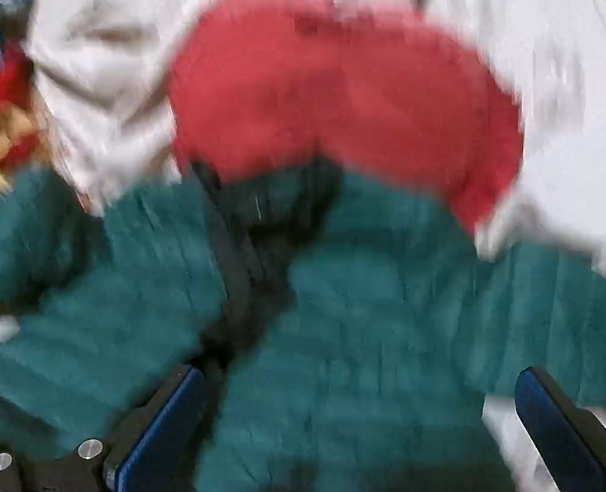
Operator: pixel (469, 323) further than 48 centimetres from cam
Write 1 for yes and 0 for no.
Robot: 0
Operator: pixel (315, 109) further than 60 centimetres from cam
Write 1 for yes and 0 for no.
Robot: 0
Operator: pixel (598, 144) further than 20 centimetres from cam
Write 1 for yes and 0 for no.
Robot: 1
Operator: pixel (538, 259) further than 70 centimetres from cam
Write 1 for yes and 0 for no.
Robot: 0
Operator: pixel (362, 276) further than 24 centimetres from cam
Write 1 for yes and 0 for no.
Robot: 1
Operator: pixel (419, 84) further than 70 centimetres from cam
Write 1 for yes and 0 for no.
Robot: 0
